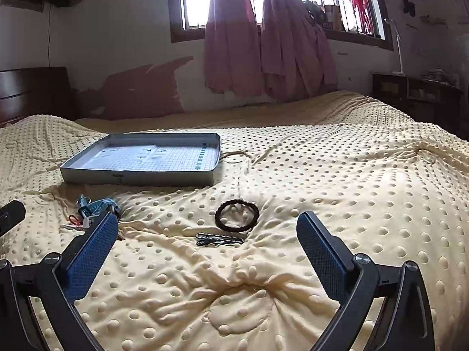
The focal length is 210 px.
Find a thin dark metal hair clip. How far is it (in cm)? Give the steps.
Pixel: (219, 238)
Edge pixels: (196, 239), (244, 240)
Size in the image = sqrt((244 - 196)^2 + (240 - 239)^2) = 48 px
Physical size ≈ 5.7 cm
Depth = focal length * physical size / size in the image = 210 * 5.7 / 48 = 24.9 cm
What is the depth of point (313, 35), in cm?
111.7
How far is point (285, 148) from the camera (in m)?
0.487
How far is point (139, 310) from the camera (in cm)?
13.3
